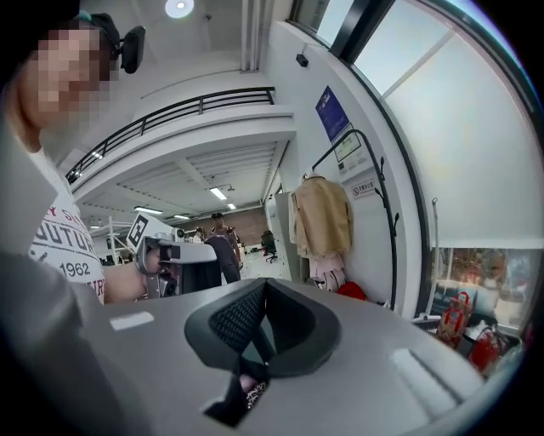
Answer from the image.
nearer item, the surface at [258, 225] vs the surface at [344, 218]: the surface at [344, 218]
nearer item, the surface at [347, 279] vs the surface at [283, 249]: the surface at [347, 279]
nearer item, the surface at [262, 192] vs the surface at [222, 118]: the surface at [222, 118]
the surface at [384, 273] observed depth: 0.8 m
the surface at [384, 273] / the surface at [283, 249] distance: 1.6 m
